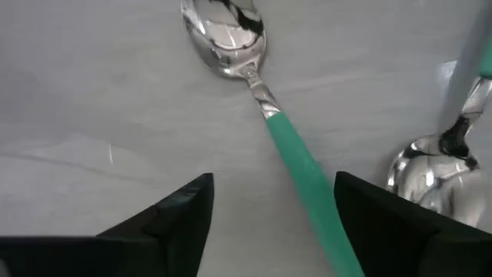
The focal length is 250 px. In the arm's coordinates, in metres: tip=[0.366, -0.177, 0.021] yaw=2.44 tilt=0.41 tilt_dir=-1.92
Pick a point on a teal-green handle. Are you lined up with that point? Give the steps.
Teal-green handle: pixel (310, 178)
Spot straight below the gripper: (273, 179)
Error right in the image ≈ 0.019 m
Error up in the image ≈ 0.001 m
Image right, in the arm's axes = (cos(yaw), sin(yaw)) = (cos(2.44), sin(2.44)) = (-0.764, 0.645)
Image up, in the arm's axes = (-sin(yaw), cos(yaw)) = (-0.645, -0.764)
Move = error right × image right + error up × image up = 0.019 × (-0.764, 0.645) + 0.001 × (-0.645, -0.764) = (-0.015, 0.011) m
Goal = tip + move = (0.366, -0.177) + (-0.015, 0.011) = (0.351, -0.166) m
Distance to move = √((-0.015)² + 0.011²) = 0.019 m
Lined up (within 0.02 m)? 0.019 < 0.02, so yes
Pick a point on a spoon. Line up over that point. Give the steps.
Spoon: pixel (223, 21)
Spot straight below the gripper: (273, 179)
Error right in the image ≈ -0.026 m
Error up in the image ≈ 0.084 m
Image right, in the arm's axes = (cos(yaw), sin(yaw)) = (cos(2.44), sin(2.44)) = (-0.764, 0.645)
Image up, in the arm's axes = (-sin(yaw), cos(yaw)) = (-0.645, -0.764)
Move = error right × image right + error up × image up = -0.026 × (-0.764, 0.645) + 0.084 × (-0.645, -0.764) = (-0.034, -0.081) m
Goal = tip + move = (0.366, -0.177) + (-0.034, -0.081) = (0.332, -0.258) m
Distance to move = √((-0.034)² + (-0.081)²) = 0.088 m
Lined up before the move (within 0.02 m)? 0.088 ≥ 0.02, so no
